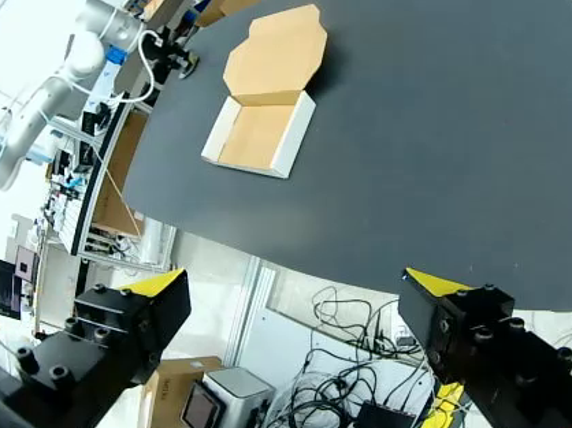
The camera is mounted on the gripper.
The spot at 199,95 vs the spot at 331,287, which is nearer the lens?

Between the spot at 199,95 and the spot at 331,287, the lens is nearest to the spot at 199,95.

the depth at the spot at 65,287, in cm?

From where the picture was taken, the spot at 65,287 is about 265.6 centimeters away.

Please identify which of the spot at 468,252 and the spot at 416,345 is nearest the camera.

Out of the spot at 468,252 and the spot at 416,345, closest to the camera is the spot at 468,252.

